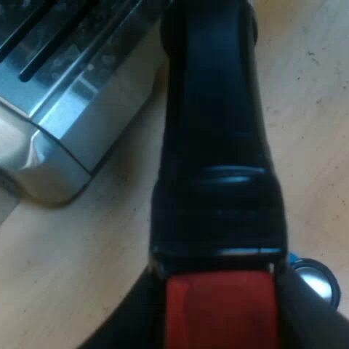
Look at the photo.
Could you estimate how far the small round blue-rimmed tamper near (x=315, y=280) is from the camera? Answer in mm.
Looks like 164 millimetres.

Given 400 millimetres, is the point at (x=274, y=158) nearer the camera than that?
yes

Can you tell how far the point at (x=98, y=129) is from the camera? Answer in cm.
Roughly 21.8 centimetres from the viewpoint.

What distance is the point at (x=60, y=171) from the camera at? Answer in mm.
The camera is 209 millimetres from the point at (x=60, y=171).

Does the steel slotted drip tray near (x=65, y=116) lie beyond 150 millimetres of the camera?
yes

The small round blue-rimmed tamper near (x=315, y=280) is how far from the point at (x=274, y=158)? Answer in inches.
Around 4.0 inches.

